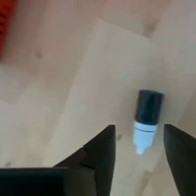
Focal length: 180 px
Question: Where do I need to move, side to side and up and down, to be pointing at the tiny bottle at x=146, y=118? In millimetres, please. No need to be exact. Use signs: + is right and down.
Answer: (+7, -1)

Question: How far must I push the gripper forward so the fingertips line up with the tiny bottle at x=146, y=118? In millimetres, please. No need to be exact.
Answer: 16

